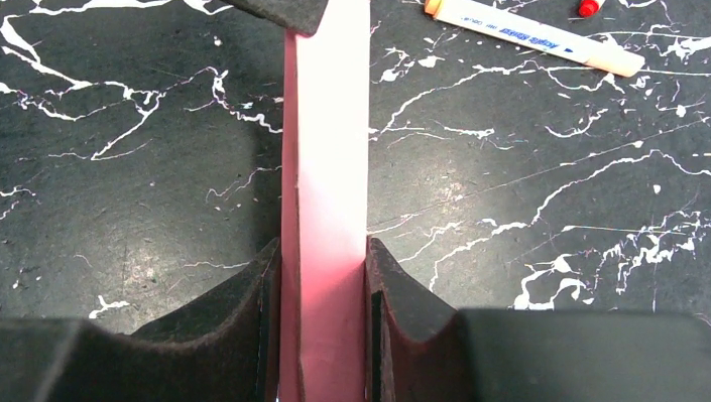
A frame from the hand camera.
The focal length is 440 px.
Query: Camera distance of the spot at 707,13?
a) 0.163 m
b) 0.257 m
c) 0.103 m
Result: b
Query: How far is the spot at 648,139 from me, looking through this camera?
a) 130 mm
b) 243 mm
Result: b
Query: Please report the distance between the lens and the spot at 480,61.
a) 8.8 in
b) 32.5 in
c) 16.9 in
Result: a
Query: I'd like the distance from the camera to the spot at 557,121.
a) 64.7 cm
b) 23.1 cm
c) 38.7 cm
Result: b
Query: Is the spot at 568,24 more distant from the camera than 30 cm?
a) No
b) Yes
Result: a
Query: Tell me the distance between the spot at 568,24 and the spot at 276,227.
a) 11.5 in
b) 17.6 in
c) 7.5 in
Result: c
